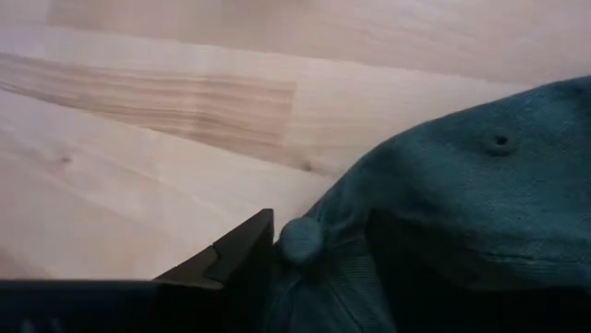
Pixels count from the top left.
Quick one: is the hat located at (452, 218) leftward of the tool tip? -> no
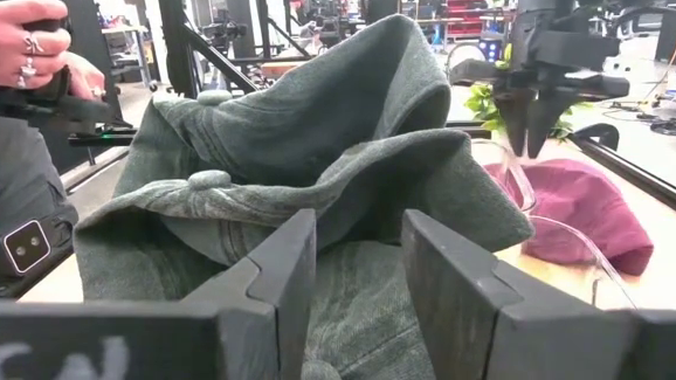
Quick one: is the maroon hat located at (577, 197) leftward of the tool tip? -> no
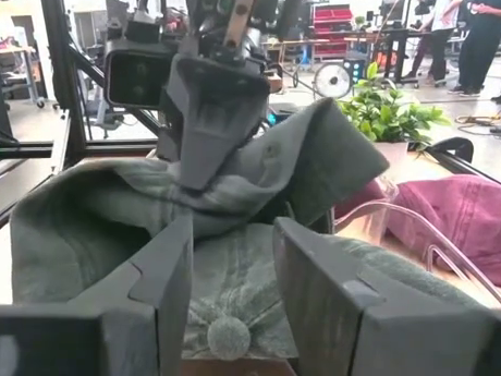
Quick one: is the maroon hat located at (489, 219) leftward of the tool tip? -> no
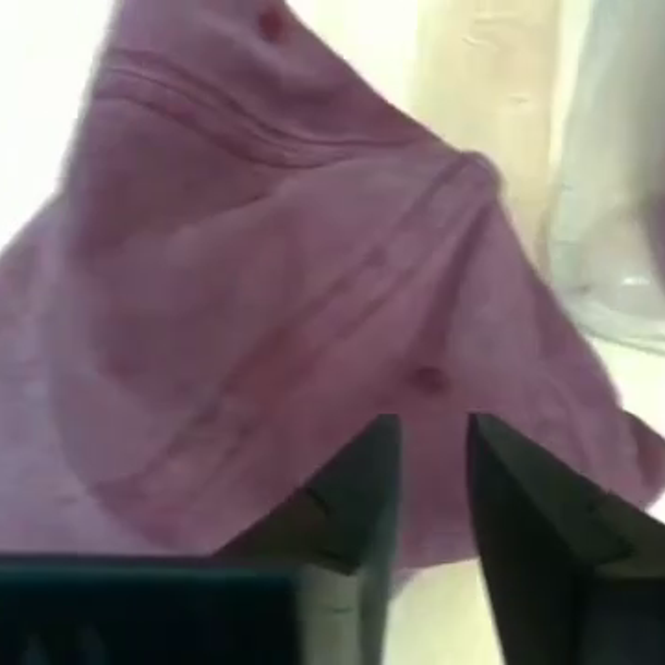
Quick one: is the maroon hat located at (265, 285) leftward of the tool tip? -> yes
